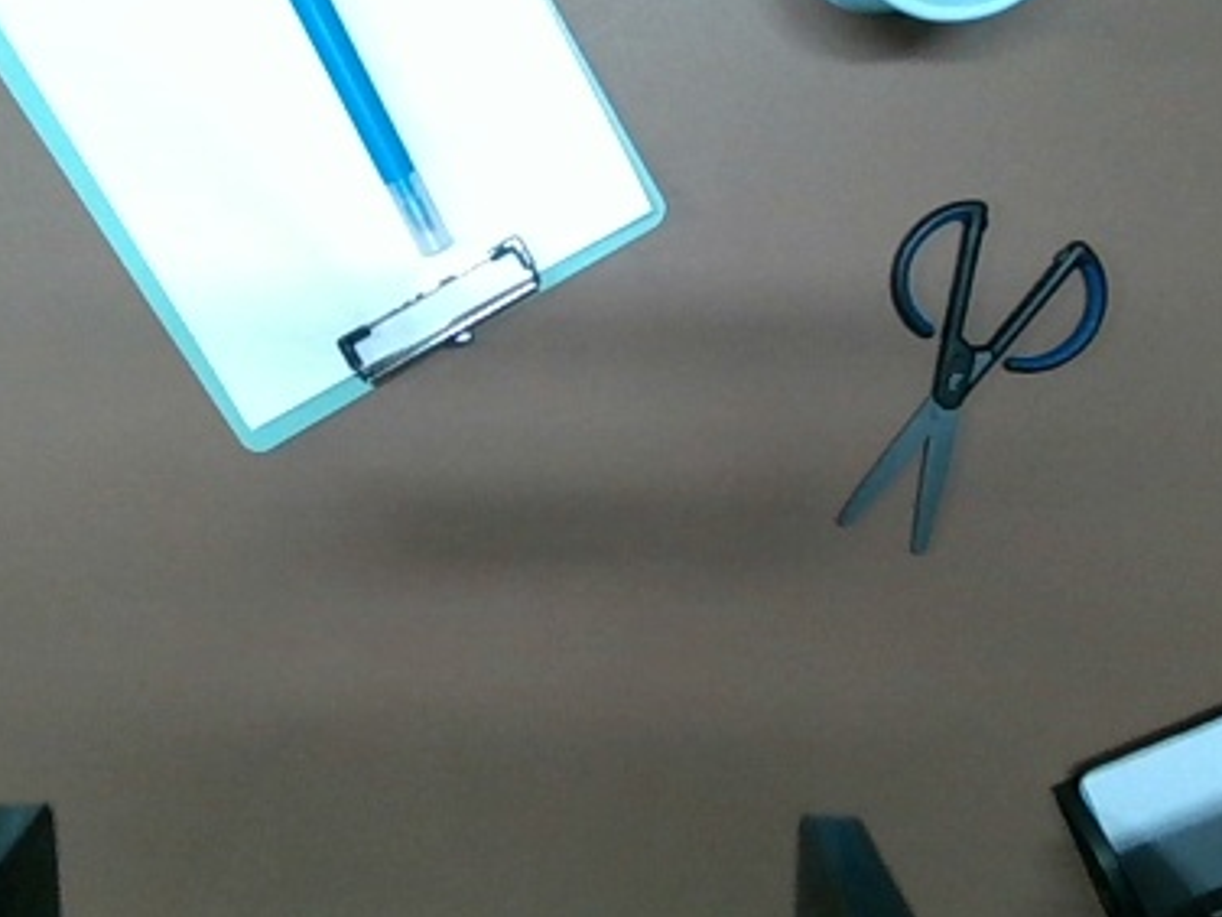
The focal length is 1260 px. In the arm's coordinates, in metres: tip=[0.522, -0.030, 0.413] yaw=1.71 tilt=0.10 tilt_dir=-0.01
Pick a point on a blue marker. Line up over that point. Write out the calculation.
Blue marker: pixel (313, 8)
Where the gripper would land: (501, 326)
Offset right in the picture ≈ -0.077 m
Offset up in the picture ≈ 0.138 m
Picture right, in the arm's axes = (cos(yaw), sin(yaw)) = (cos(1.71), sin(1.71)) = (-0.139, 0.990)
Picture up, in the arm's axes = (-sin(yaw), cos(yaw)) = (-0.990, -0.139)
Move = offset right × picture right + offset up × picture up = -0.077 × (-0.139, 0.990) + 0.138 × (-0.990, -0.139) = (-0.126, -0.095) m
New position = tip + move = (0.522, -0.030) + (-0.126, -0.095) = (0.396, -0.125) m
Length of the move = √((-0.126)² + (-0.095)²) = 0.158 m
Lined up to begin with (within 0.02 m)? 0.158 ≥ 0.02, so no
